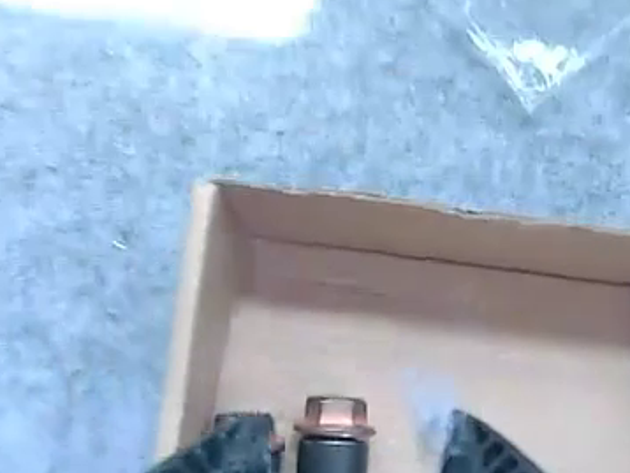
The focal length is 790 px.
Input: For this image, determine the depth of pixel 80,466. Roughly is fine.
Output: 207 mm
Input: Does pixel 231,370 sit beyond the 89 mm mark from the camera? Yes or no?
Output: yes
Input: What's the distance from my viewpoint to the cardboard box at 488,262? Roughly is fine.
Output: 214 mm
